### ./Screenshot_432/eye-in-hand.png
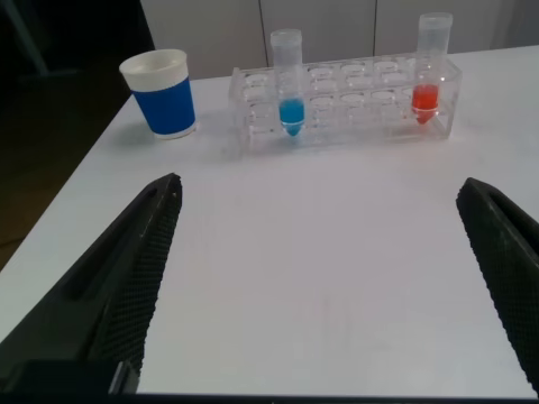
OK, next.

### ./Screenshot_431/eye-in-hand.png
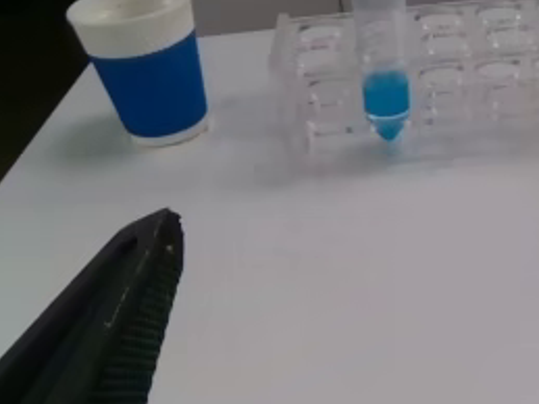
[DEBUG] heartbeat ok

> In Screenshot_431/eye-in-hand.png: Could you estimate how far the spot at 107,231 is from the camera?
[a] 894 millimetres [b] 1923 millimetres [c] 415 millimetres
[c]
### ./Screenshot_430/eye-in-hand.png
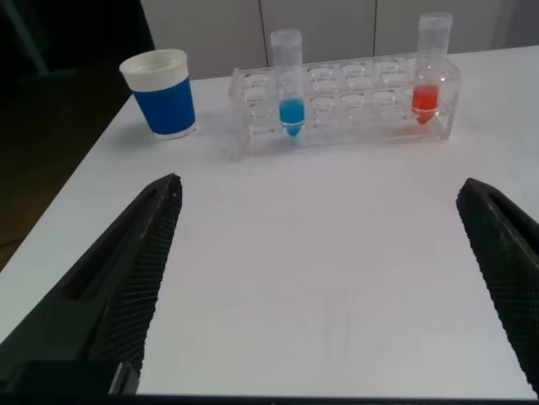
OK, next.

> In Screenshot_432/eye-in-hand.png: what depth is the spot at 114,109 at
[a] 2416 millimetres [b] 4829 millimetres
[a]
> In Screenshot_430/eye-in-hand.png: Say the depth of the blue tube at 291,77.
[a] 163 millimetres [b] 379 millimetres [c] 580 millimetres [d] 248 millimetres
[b]
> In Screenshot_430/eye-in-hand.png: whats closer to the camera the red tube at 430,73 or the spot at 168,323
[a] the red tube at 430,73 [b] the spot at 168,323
[b]
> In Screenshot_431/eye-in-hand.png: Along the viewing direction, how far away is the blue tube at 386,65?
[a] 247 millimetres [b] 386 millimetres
[b]
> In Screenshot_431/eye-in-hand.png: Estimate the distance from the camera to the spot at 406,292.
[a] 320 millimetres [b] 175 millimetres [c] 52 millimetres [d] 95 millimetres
[a]
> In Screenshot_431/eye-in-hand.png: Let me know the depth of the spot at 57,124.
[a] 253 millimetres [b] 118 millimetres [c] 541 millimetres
[c]
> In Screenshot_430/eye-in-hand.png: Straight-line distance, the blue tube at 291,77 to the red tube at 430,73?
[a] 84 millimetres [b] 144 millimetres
[b]
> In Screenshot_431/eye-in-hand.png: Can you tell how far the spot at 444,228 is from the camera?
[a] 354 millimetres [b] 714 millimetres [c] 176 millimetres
[a]
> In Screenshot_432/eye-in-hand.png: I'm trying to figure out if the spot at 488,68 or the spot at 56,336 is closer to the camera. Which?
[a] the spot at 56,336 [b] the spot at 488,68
[a]
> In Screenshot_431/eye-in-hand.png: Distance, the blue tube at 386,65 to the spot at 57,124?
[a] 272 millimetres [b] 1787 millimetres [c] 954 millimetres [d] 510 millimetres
[a]
